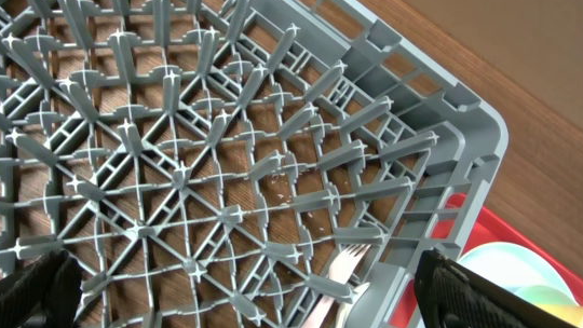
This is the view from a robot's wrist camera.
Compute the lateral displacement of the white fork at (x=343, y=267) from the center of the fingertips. 9.1 cm to the right.
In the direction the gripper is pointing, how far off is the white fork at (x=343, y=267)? About 17.4 cm.
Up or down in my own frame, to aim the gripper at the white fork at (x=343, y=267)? Down.
